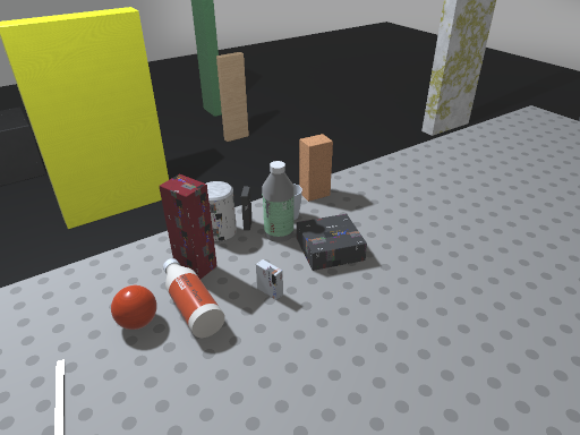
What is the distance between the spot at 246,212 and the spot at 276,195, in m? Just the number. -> 0.104
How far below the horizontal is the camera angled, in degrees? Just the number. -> 35
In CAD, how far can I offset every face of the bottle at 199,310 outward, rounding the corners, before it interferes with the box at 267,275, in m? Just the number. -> 0.091
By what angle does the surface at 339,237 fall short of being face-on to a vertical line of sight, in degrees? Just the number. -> 0
